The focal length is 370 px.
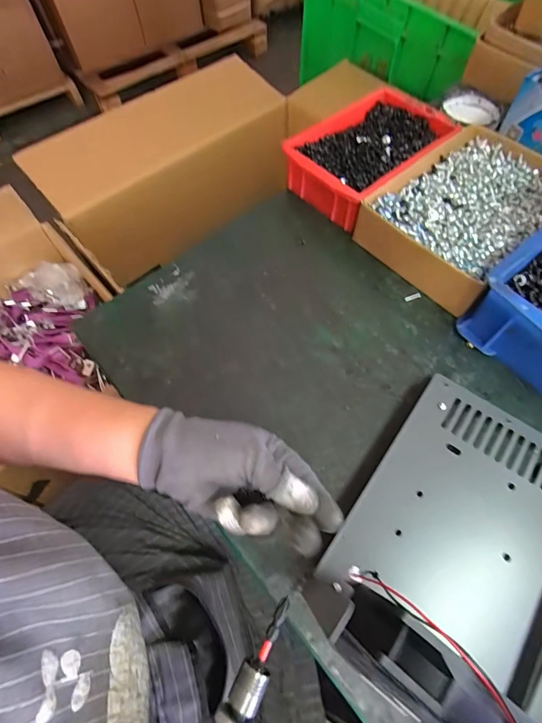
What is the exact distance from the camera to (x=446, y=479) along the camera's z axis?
0.318 meters

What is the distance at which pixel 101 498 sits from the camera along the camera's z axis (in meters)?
0.412

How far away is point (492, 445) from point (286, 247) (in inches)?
11.94

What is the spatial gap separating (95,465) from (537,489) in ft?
1.183

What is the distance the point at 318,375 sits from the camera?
1.236ft

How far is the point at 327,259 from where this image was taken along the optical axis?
1.456 feet

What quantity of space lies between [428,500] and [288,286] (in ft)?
0.852

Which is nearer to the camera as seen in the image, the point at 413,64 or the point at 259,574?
the point at 259,574

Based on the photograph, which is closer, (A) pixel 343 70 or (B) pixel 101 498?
(B) pixel 101 498

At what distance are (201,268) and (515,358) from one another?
34.6 centimetres

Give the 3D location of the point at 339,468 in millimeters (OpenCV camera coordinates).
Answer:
(61, 95, 332)

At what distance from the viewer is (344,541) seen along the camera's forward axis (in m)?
0.294

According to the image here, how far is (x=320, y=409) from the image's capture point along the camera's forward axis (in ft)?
1.173

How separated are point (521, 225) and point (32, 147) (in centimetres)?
81.8

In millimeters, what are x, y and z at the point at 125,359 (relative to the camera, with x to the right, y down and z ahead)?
(-151, -2, 385)

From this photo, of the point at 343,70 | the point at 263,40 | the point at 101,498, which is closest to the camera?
the point at 101,498

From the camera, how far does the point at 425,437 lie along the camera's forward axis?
1.075 ft

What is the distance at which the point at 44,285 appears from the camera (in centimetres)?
70.2

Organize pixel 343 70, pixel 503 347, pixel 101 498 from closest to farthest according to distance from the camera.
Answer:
pixel 503 347 → pixel 101 498 → pixel 343 70

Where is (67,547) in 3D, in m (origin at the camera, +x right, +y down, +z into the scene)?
(-0.128, 0.117, 0.234)

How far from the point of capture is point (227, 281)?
1.407 feet

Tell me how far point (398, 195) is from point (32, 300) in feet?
2.279

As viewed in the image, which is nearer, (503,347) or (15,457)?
(15,457)
